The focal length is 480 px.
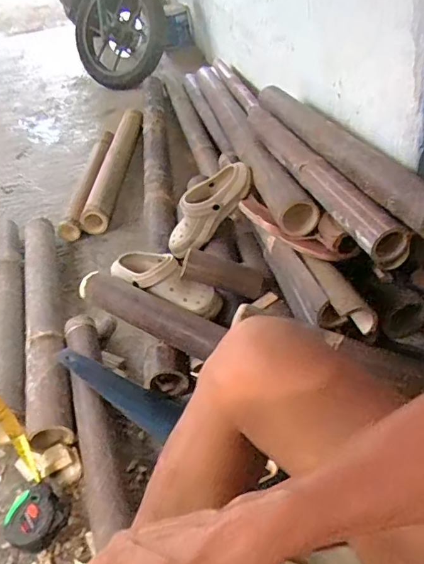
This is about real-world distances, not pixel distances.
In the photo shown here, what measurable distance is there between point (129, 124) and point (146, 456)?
108.3 centimetres

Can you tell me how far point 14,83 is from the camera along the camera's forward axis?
85.45 inches

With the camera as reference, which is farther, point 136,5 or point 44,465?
point 136,5

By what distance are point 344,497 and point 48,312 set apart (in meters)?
0.810

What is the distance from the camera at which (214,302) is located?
0.884 metres

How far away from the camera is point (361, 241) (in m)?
0.686

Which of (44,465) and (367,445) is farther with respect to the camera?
(44,465)

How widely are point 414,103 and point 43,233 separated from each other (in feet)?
2.888

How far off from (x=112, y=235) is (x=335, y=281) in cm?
71.0

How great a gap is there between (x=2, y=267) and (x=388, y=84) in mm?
890

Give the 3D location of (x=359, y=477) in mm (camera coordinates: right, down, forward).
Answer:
(99, 131, 326)

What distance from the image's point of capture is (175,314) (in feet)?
2.743

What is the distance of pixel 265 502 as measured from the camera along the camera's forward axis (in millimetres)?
312

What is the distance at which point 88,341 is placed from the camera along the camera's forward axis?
94.7 centimetres

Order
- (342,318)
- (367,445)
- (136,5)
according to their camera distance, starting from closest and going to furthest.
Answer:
1. (367,445)
2. (342,318)
3. (136,5)

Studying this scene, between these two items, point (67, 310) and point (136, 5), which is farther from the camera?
point (136, 5)

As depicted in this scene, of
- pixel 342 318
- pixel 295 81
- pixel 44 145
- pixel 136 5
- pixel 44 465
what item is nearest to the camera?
pixel 342 318

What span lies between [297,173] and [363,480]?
0.616m

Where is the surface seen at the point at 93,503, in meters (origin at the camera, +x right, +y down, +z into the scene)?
(-0.172, 0.322, 0.707)

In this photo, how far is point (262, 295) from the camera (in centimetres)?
89.4

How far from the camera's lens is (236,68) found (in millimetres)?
1611

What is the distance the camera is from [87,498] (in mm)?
717

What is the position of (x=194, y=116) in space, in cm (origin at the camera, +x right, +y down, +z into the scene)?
(-5.9, -56.9, 161.6)
